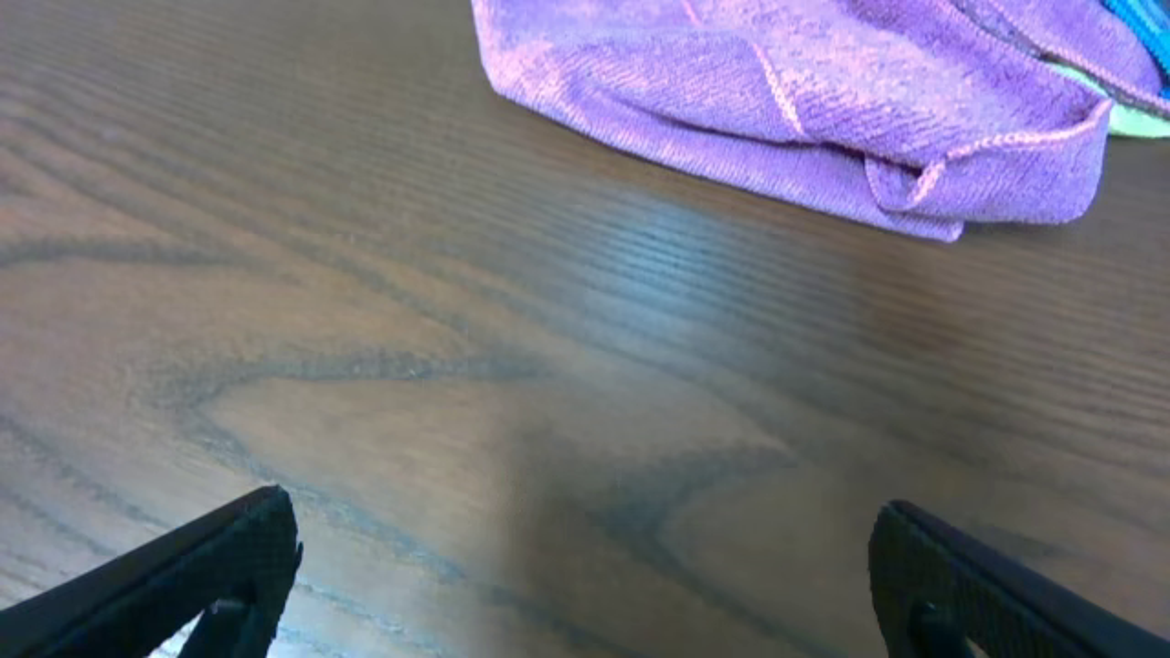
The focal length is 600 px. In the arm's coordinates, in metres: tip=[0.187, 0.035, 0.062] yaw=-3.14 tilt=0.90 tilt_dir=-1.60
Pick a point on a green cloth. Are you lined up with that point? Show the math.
Green cloth: pixel (1130, 121)
Going straight down, the gripper lands at: (570, 577)
Error right in the picture ≈ 0.223 m
Error up in the picture ≈ 0.172 m
Picture right, in the arm's axes = (cos(yaw), sin(yaw)) = (cos(-3.14), sin(-3.14)) = (-1.000, -0.002)
Picture up, in the arm's axes = (-sin(yaw), cos(yaw)) = (0.002, -1.000)
Move = error right * picture right + error up * picture up = 0.223 * (-1.000, -0.002) + 0.172 * (0.002, -1.000) = (-0.223, -0.172) m
Target = tip + move = (0.187, 0.035) + (-0.223, -0.172) = (-0.036, -0.137) m
Distance to move = sqrt((-0.223)^2 + (-0.172)^2) = 0.282 m
Lined up (within 0.02 m)? 0.282 >= 0.02, so no
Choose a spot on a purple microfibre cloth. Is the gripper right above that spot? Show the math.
Purple microfibre cloth: pixel (880, 110)
Going straight down, the gripper lands at: (570, 577)
Error right in the picture ≈ 0.097 m
Error up in the picture ≈ 0.137 m
Picture right, in the arm's axes = (cos(yaw), sin(yaw)) = (cos(-3.14), sin(-3.14)) = (-1.000, -0.002)
Picture up, in the arm's axes = (-sin(yaw), cos(yaw)) = (0.002, -1.000)
Move = error right * picture right + error up * picture up = 0.097 * (-1.000, -0.002) + 0.137 * (0.002, -1.000) = (-0.097, -0.137) m
Target = tip + move = (0.187, 0.035) + (-0.097, -0.137) = (0.090, -0.102) m
Distance to move = sqrt((-0.097)^2 + (-0.137)^2) = 0.168 m
Lined up (within 0.02 m)? 0.168 >= 0.02, so no
